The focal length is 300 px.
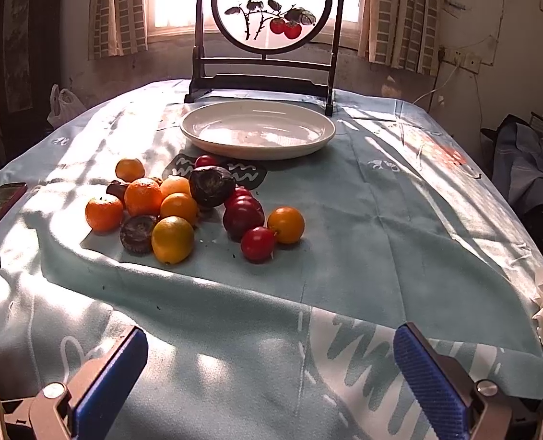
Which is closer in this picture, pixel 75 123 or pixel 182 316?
pixel 182 316

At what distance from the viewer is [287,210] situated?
10.98 inches

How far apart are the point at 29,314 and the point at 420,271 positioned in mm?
347

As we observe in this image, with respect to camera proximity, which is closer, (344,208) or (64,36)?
(344,208)

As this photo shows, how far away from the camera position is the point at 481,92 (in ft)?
3.511

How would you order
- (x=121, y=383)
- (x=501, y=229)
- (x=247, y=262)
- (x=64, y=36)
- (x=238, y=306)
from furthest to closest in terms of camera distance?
1. (x=64, y=36)
2. (x=501, y=229)
3. (x=247, y=262)
4. (x=238, y=306)
5. (x=121, y=383)

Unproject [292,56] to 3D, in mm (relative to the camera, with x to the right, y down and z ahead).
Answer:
(93, -744, 1192)

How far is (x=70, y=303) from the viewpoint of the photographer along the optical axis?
182mm

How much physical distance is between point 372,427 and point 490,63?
5.188 ft

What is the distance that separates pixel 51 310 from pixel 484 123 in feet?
5.445

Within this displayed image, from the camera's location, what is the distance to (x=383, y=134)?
0.544m

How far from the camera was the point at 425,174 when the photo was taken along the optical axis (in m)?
0.415

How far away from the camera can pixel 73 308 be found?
17.9 centimetres

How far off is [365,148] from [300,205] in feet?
0.668

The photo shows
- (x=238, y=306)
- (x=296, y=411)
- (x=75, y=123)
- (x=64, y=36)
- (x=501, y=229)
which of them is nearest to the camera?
(x=296, y=411)

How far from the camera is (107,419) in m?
0.063

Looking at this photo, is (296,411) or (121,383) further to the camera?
(296,411)

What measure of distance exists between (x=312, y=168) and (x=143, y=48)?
126.4cm

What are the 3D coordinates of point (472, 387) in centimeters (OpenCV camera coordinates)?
(5.8, 4.6, 6.0)

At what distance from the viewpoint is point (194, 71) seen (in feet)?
2.238

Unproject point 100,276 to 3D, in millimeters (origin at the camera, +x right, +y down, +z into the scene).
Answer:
(-147, 45, 219)

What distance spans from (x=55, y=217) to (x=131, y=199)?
12.2 cm

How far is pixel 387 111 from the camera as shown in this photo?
709mm
